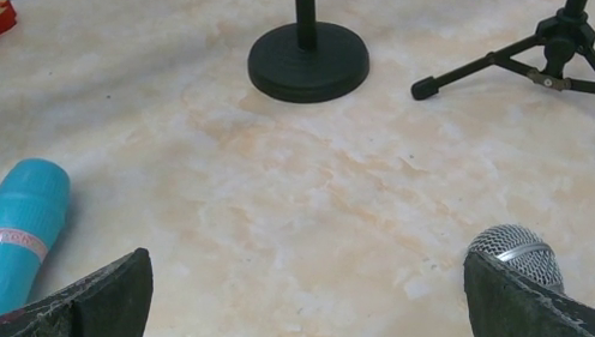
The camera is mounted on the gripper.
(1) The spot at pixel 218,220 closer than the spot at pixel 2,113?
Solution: yes
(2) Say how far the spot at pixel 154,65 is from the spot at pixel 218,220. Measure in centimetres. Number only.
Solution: 20.7
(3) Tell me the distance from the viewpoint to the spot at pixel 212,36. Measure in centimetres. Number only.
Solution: 52.8
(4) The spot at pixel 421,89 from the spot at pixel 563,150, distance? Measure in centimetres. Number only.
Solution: 12.0
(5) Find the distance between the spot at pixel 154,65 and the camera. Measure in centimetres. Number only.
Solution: 49.8
